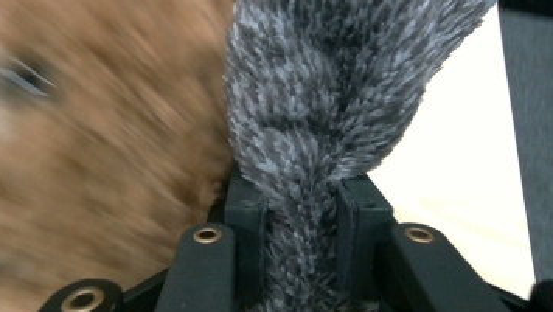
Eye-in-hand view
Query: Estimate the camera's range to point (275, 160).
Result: 3.2 inches.
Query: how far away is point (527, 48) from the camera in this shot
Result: 44.5 inches.
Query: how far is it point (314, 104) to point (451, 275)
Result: 1.8 inches.
